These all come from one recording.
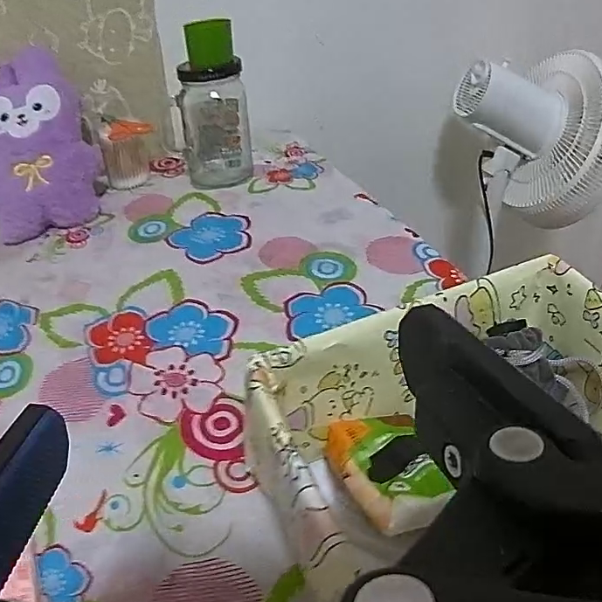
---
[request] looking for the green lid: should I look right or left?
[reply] left
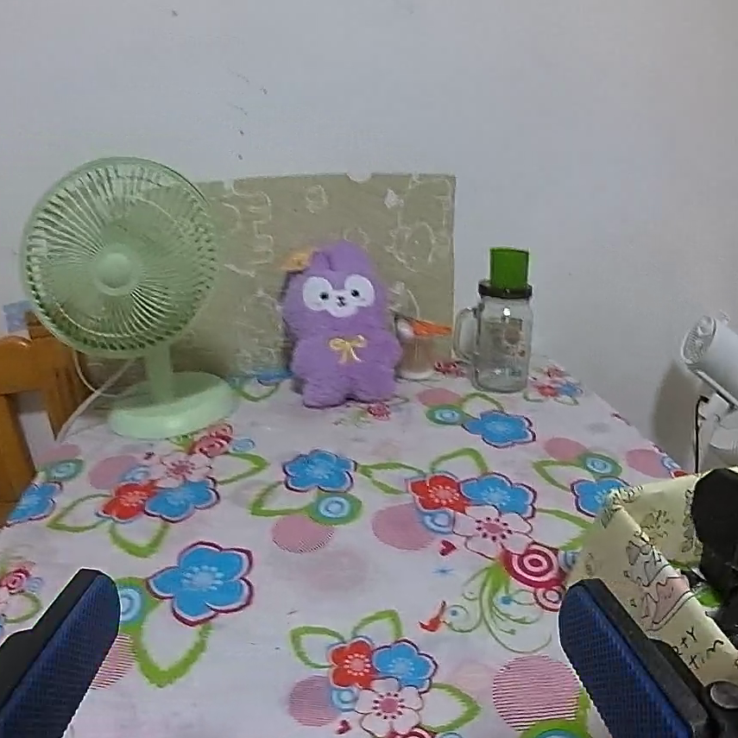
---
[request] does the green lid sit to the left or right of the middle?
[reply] right
